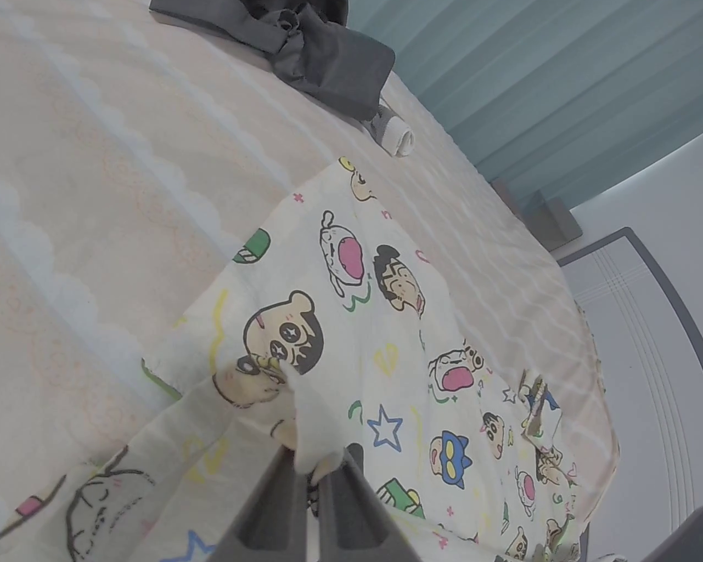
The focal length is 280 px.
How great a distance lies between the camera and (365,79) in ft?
0.983

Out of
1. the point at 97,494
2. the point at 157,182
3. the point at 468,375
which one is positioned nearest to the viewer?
the point at 97,494

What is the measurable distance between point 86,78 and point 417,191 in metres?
0.378

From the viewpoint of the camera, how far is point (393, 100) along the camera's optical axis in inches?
23.66

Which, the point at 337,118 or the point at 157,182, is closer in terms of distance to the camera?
the point at 157,182

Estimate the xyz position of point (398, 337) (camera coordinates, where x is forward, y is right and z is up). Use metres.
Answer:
(0.192, 0.032, -0.038)

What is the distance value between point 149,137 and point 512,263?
0.648 meters

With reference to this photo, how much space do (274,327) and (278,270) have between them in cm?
3.3

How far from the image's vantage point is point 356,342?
162 millimetres

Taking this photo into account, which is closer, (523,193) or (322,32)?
(322,32)

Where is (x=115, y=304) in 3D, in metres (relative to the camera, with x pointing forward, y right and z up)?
(0.091, -0.094, -0.009)

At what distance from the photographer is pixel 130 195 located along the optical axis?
4.37 inches

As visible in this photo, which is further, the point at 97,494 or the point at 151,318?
the point at 151,318

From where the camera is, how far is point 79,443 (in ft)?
0.201

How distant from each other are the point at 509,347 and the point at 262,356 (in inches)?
14.95

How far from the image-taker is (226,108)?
18.8 cm

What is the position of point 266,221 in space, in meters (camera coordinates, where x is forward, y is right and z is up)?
(0.160, -0.049, 0.035)

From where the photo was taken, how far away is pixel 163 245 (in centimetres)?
11.5

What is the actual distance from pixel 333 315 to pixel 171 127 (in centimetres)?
15.5

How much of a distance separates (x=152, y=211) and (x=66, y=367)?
0.082 m

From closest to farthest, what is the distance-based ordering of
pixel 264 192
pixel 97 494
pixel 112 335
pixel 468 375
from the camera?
pixel 97 494, pixel 112 335, pixel 264 192, pixel 468 375

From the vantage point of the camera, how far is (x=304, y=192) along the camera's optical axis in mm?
188

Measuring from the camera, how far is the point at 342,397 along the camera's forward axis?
5.39 inches
